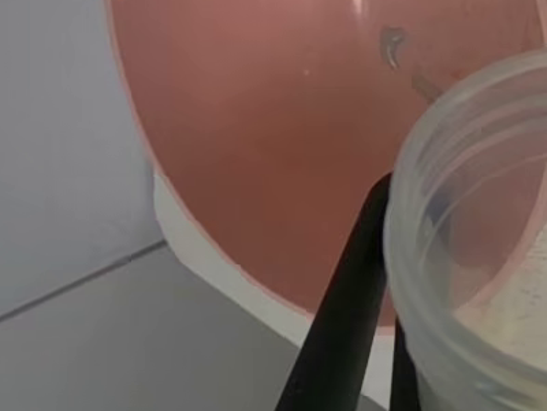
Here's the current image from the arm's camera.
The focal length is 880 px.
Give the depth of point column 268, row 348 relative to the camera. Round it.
57 cm

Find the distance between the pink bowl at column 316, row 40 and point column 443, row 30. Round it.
4 cm

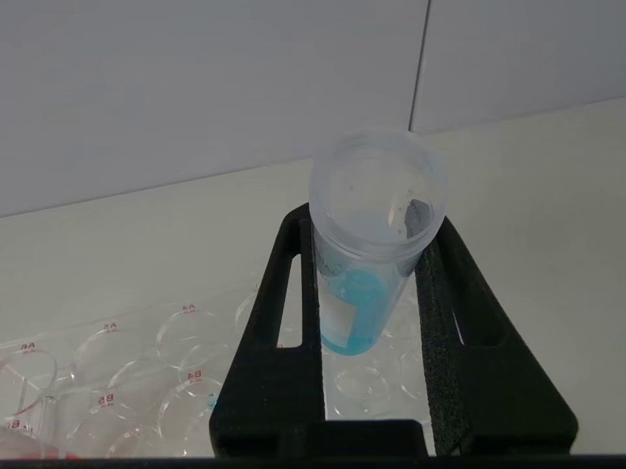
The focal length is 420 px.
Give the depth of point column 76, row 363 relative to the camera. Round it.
28 cm

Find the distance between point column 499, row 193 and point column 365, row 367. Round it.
21 cm

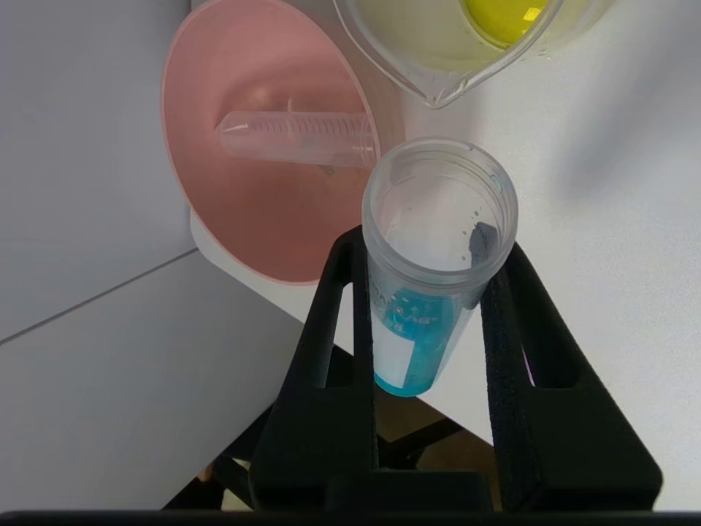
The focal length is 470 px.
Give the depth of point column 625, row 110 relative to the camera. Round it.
22 cm

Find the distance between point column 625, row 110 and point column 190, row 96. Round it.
23 cm

